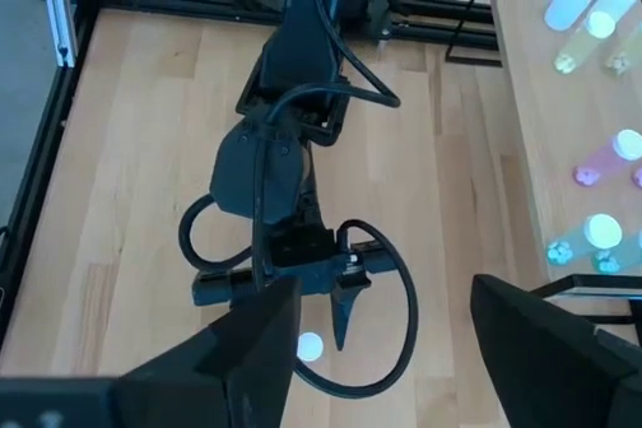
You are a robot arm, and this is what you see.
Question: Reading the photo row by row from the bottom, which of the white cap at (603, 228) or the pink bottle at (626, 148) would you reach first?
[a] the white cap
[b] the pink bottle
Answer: a

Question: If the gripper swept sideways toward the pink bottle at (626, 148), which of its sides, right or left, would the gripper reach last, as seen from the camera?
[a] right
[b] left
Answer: a

